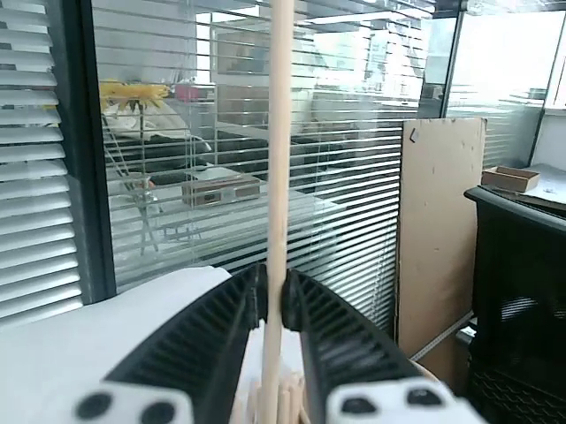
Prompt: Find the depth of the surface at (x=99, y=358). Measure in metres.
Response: 0.48 m

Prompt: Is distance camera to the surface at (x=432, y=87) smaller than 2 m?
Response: yes

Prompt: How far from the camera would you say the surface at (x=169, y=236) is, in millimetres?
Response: 688 mm

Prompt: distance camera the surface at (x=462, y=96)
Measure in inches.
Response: 48 in

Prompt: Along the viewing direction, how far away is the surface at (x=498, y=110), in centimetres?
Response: 139 cm

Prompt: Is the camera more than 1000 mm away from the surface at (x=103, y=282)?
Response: no

